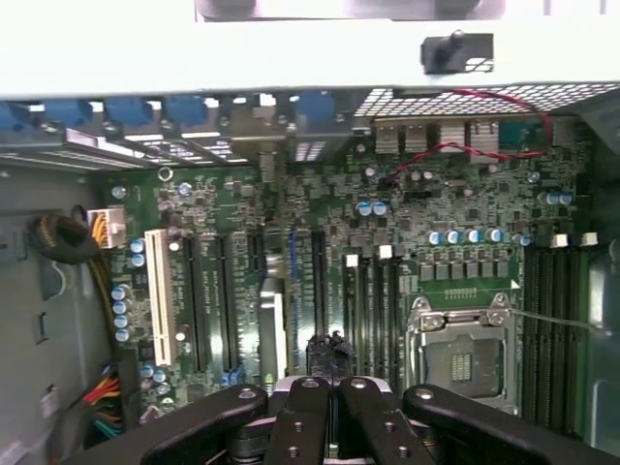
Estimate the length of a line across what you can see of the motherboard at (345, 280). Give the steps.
True size ≈ 30.1 cm
Endpoints: (114, 298), (569, 264)
Size in the image = √((569 − 114)² + (298 − 264)²) = 456 px
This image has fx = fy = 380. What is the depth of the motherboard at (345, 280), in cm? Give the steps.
Distance from the camera = focal length × true size / size in the image = 380 × 30.1 / 456 = 25.1 cm
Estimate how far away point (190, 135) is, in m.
0.136
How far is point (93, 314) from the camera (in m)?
0.237
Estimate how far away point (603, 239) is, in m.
0.250
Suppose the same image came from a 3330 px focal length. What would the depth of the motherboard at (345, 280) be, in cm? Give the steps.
Distance from the camera = focal length × true size / size in the image = 3330 × 30.1 / 456 = 219.8 cm
